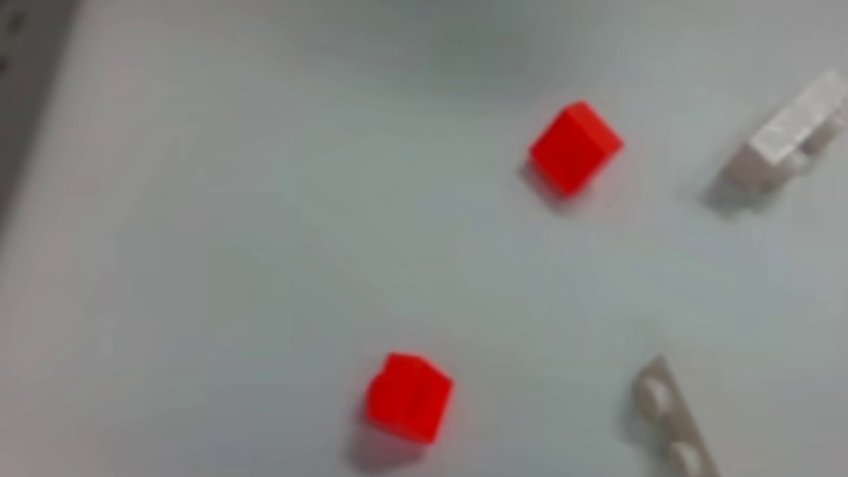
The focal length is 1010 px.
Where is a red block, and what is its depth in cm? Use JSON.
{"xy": [575, 148], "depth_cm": 23.9}
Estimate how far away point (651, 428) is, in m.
0.234
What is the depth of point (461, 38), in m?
0.258
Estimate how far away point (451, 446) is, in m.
0.230
